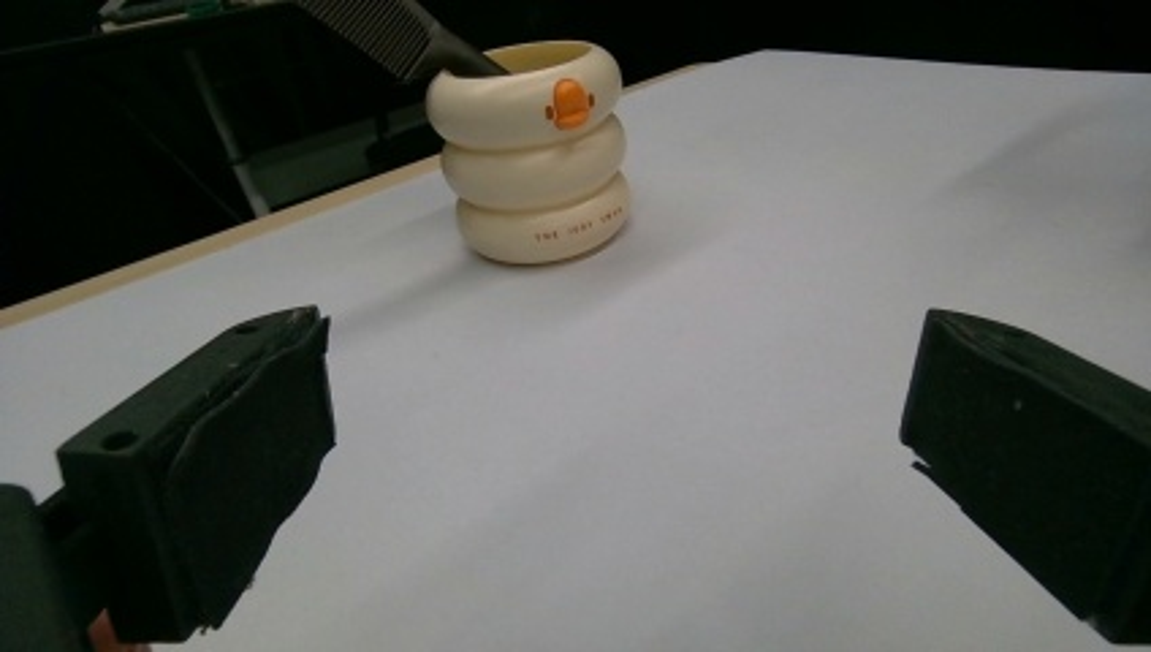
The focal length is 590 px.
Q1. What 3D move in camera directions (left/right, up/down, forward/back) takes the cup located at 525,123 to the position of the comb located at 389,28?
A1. 6.4 centimeters left, then 4.6 centimeters up, then 0.3 centimeters forward

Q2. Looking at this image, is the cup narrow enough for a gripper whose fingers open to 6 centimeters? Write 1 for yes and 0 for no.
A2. 0

